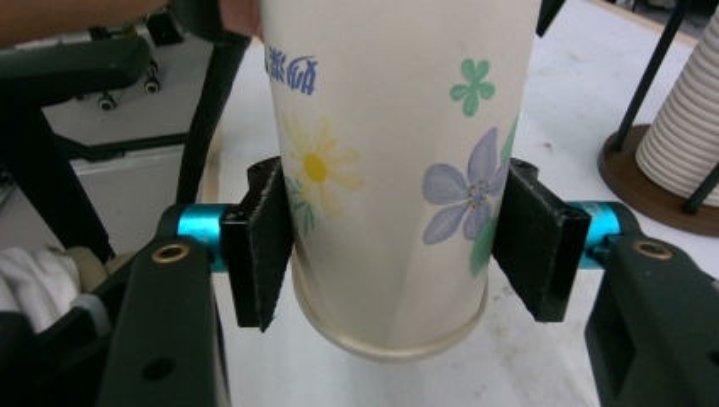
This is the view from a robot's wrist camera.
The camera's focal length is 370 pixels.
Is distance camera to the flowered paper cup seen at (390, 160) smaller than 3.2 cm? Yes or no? No.
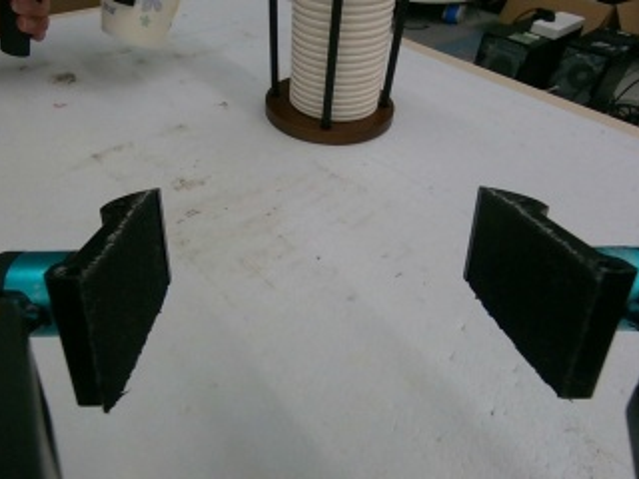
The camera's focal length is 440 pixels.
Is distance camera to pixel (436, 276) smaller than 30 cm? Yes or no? Yes.
